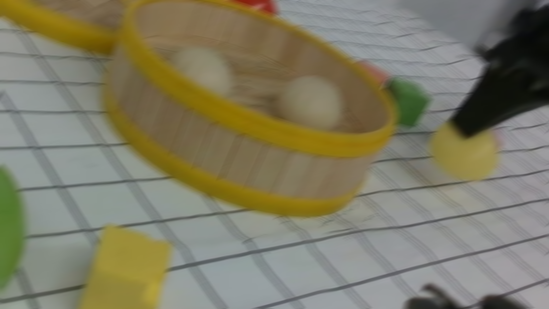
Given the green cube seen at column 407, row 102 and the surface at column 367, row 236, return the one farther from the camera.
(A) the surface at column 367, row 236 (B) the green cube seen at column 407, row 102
(B) the green cube seen at column 407, row 102
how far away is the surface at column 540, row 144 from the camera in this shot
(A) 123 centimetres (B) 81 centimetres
(B) 81 centimetres
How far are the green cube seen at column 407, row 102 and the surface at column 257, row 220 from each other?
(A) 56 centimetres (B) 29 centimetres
(B) 29 centimetres
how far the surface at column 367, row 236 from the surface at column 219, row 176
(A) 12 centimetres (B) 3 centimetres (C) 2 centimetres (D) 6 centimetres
(A) 12 centimetres
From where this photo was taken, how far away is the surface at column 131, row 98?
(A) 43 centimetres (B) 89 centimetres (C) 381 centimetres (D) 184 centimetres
(A) 43 centimetres
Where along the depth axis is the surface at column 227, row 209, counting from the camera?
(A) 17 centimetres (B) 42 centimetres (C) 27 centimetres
(B) 42 centimetres
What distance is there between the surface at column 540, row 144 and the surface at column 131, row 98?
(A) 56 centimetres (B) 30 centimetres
(A) 56 centimetres
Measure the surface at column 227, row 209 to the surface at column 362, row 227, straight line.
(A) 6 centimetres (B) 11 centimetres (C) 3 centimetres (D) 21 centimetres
(B) 11 centimetres
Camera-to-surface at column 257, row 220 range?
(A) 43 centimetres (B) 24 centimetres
(A) 43 centimetres
